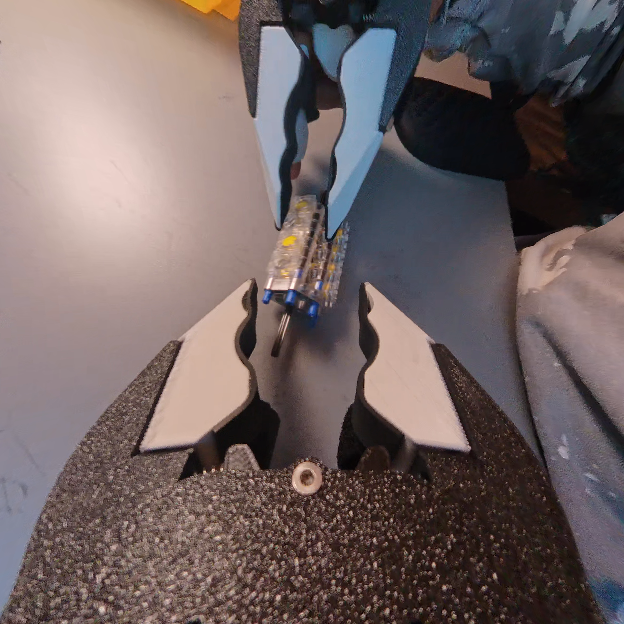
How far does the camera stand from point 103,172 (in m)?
0.177

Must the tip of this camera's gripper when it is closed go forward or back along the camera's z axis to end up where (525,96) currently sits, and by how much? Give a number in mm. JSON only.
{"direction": "forward", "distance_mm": 166}

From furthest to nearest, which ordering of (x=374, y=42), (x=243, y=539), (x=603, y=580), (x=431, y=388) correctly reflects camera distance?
(x=603, y=580)
(x=374, y=42)
(x=431, y=388)
(x=243, y=539)

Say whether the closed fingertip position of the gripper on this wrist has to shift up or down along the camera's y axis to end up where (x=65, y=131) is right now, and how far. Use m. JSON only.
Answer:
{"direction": "up", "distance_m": 0.109}

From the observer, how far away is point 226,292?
0.174m

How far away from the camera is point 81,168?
0.174 m

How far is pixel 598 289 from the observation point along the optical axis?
0.635ft

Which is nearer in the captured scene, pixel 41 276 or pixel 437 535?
pixel 437 535

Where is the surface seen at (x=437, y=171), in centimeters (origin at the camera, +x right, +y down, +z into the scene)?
(13.7, -15.4, 28.6)

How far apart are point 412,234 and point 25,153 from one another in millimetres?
286

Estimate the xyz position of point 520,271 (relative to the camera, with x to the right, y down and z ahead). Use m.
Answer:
(0.197, -0.038, 0.248)

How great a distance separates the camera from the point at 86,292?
150 mm

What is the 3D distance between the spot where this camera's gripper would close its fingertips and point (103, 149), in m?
0.179

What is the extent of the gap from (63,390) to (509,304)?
335 mm

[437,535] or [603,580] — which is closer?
[437,535]

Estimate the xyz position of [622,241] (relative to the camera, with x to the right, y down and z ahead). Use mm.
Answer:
(241, -54, 203)

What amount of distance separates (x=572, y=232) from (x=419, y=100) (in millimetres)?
227

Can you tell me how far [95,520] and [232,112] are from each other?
28.1 cm

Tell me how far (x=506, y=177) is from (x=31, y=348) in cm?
45.2

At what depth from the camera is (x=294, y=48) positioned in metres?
0.137

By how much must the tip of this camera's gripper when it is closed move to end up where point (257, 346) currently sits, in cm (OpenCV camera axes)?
(-3.5, 3.7, 1.5)

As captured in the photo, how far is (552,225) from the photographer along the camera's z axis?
0.383 metres

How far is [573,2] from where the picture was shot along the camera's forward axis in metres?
0.199

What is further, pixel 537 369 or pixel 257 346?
pixel 537 369

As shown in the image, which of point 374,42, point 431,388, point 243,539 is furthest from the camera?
point 374,42

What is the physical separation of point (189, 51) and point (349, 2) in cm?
19.5

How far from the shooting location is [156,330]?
6.06 inches
